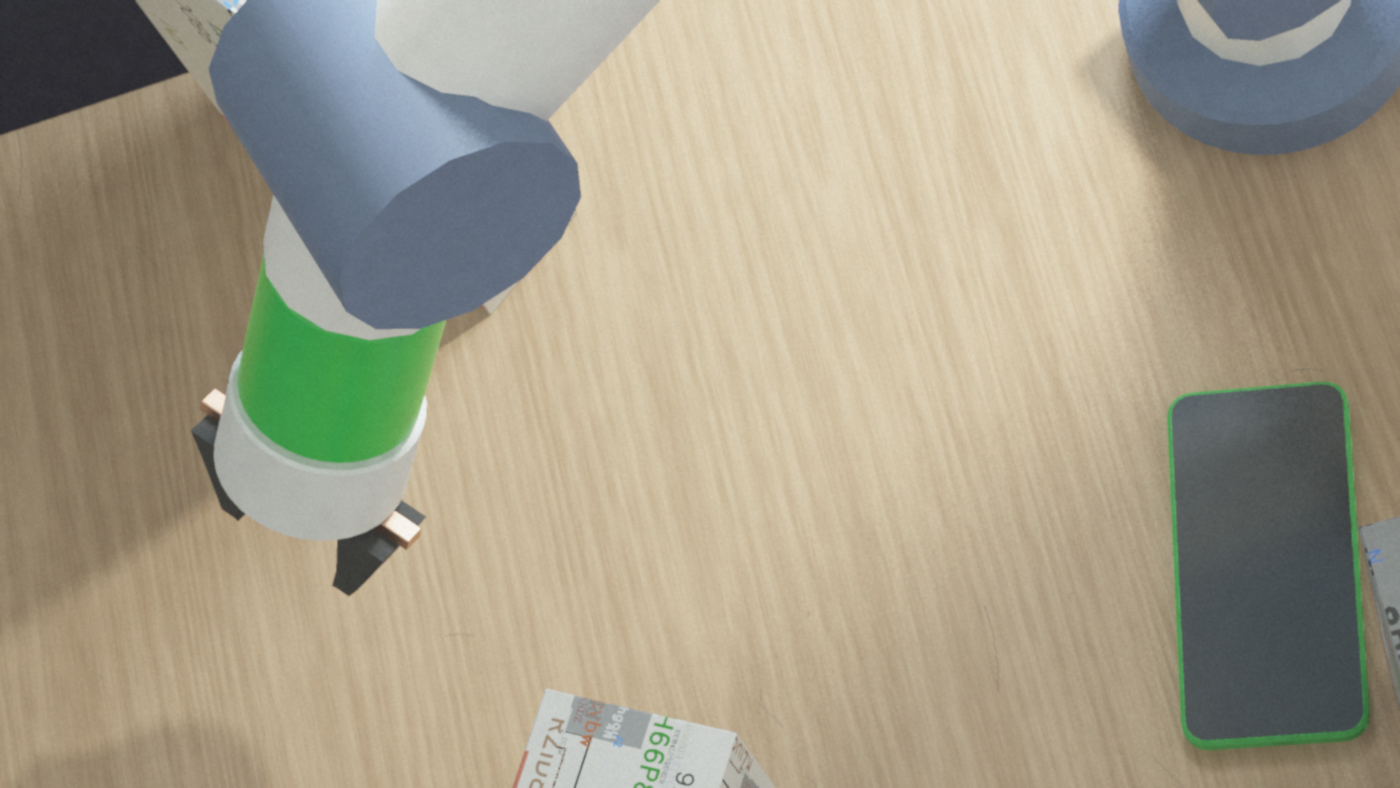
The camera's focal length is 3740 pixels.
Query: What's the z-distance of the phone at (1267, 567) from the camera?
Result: 1.48 m or so.
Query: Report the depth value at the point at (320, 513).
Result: Close to 1.42 m.
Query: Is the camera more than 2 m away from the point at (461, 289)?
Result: No
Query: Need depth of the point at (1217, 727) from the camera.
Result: I'd estimate 1.46 m.
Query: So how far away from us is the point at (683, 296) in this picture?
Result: Its depth is about 1.60 m.
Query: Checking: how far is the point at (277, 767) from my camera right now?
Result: It's roughly 1.56 m from the lens.
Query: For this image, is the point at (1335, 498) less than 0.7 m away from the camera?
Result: No
